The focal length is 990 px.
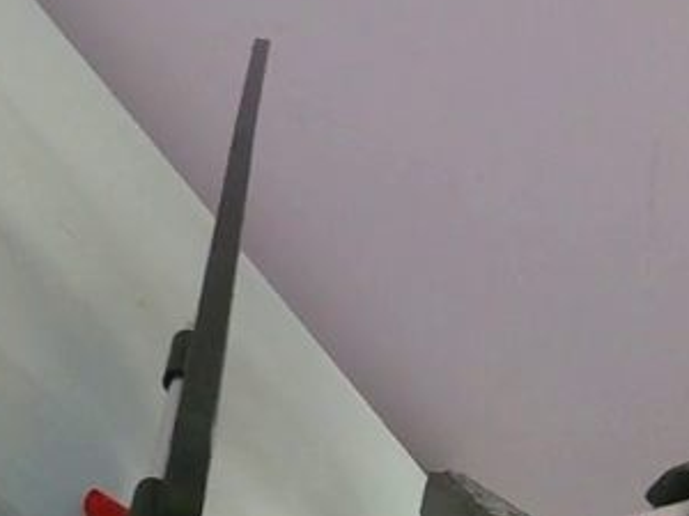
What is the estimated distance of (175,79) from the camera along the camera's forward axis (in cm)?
82.9

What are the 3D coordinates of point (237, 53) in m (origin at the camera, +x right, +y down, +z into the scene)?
(-0.089, -0.165, 0.822)

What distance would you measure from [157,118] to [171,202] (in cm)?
12.2

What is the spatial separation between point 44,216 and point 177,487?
450mm

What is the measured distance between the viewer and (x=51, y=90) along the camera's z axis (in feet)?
2.234

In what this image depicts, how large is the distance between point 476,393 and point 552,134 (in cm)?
23.1

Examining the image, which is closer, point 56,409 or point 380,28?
point 56,409

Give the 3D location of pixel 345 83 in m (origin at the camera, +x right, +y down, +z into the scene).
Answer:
(-0.003, -0.138, 0.825)

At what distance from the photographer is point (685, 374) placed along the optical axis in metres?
0.884

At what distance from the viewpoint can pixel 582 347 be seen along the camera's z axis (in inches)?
34.72

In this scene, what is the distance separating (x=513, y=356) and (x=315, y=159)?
0.795 ft

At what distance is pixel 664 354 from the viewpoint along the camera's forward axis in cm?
88.0

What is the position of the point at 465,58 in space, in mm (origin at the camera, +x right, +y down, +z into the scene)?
(89, -153, 817)

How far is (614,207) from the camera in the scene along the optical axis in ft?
2.775

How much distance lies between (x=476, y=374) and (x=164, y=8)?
0.410 metres

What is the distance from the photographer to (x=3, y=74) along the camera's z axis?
0.631 m

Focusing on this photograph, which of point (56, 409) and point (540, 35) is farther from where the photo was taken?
point (540, 35)

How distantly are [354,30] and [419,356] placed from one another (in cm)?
28.2

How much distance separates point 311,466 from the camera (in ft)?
2.176

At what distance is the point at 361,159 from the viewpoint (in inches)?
33.12
